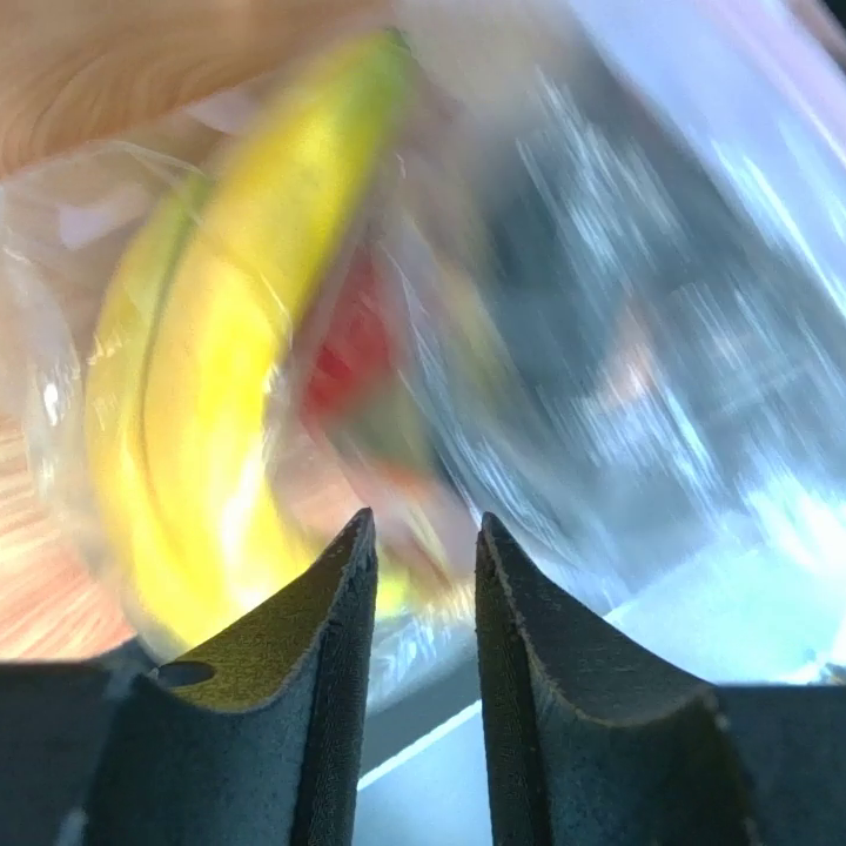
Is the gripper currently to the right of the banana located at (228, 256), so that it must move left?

Yes

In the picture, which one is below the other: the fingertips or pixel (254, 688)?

Pixel (254, 688)

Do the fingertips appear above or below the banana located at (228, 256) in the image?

Below

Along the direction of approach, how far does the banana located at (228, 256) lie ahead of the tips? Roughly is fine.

About 0.08 m

